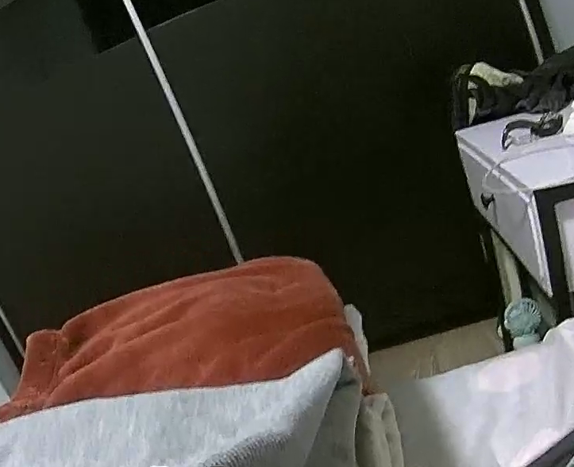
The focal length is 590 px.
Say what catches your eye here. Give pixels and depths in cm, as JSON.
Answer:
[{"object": "rust-red towel", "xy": [188, 327], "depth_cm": 43.7}, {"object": "dark sliding wardrobe", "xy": [188, 49], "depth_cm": 133.7}, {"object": "grey cloth", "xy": [140, 438], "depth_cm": 29.2}, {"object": "bed", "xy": [506, 399], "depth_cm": 55.5}]

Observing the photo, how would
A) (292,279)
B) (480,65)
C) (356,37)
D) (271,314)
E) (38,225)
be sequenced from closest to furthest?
(271,314), (292,279), (480,65), (356,37), (38,225)

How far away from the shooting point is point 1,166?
1.447 metres

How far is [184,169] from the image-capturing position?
1.429 metres

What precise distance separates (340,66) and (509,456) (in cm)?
101.9

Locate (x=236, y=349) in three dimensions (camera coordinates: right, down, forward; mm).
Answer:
(-36, 82, 415)

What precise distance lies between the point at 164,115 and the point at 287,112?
0.943 feet

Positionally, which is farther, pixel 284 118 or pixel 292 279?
pixel 284 118

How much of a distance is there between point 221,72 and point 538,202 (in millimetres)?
882

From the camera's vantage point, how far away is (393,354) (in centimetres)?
160.9

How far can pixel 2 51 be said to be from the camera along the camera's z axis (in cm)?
135.1

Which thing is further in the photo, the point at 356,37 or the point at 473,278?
the point at 473,278

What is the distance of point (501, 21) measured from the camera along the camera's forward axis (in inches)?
49.70

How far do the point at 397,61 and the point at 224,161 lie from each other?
1.549ft

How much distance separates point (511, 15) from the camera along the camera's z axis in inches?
49.40

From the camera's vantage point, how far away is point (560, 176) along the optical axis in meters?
0.662

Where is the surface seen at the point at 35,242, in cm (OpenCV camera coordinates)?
(-67.2, 1.0, 151.1)

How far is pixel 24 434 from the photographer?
0.312 m
